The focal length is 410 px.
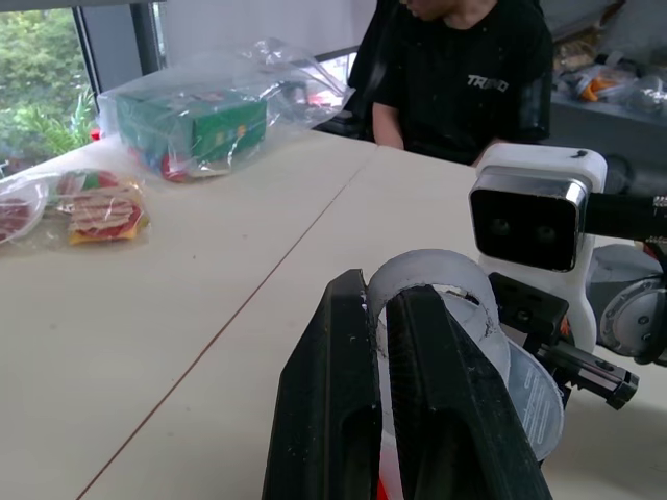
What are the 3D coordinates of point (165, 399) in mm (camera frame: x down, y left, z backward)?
(105, 120, -293)

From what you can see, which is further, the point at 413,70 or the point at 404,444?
the point at 413,70

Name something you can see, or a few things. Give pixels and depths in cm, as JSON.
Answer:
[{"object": "black shirt", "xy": [469, 73], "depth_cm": 95.9}]

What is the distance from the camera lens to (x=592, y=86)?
126.7 centimetres

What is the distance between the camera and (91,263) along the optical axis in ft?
1.324

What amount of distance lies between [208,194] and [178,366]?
0.890ft

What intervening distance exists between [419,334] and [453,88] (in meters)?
1.043

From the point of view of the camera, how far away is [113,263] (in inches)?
16.00

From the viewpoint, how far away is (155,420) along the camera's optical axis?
28.0 centimetres

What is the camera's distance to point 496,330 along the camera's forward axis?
0.100 m

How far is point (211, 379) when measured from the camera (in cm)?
31.0

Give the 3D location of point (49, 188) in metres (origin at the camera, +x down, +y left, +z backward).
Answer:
(-0.069, 0.299, -0.430)

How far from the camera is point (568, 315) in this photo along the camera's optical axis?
0.182m

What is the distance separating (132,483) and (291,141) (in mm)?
552

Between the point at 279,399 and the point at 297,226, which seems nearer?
the point at 279,399

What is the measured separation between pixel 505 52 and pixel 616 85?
57.9 centimetres

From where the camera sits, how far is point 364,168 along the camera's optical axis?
0.636m

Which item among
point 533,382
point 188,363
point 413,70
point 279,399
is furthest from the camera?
point 413,70
